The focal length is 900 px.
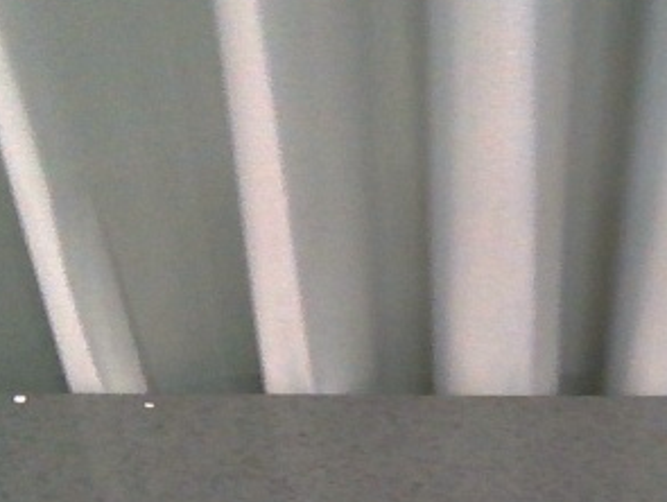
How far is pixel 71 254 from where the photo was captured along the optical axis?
21.04 inches

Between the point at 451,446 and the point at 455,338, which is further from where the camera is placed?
the point at 455,338

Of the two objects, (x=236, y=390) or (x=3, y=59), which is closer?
(x=3, y=59)

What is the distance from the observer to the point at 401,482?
1.597 ft

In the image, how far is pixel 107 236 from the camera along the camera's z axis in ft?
1.780

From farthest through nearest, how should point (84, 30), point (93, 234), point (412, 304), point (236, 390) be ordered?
point (236, 390), point (412, 304), point (93, 234), point (84, 30)

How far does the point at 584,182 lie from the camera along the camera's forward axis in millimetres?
513

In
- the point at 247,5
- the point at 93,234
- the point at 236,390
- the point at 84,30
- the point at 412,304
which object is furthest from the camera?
the point at 236,390

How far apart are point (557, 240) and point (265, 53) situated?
191mm

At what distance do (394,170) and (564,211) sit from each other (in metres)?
0.103

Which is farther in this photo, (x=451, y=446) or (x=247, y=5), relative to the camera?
(x=451, y=446)

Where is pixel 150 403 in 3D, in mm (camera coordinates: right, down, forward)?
(-114, 97, 579)

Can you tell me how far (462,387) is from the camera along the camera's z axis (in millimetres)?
569

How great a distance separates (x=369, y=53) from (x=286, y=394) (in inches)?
8.51

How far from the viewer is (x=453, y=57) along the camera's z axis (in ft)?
1.535

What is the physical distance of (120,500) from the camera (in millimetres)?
494

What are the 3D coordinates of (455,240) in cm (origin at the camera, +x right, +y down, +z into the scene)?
(7.1, -0.5, 52.0)

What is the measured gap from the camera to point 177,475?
51.0 cm

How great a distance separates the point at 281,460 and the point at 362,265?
0.415 ft

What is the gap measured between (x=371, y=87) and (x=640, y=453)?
0.257 metres

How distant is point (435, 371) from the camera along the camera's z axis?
23.13 inches

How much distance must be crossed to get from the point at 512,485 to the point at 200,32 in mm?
297

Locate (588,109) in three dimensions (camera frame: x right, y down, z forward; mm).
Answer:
(142, -78, 495)
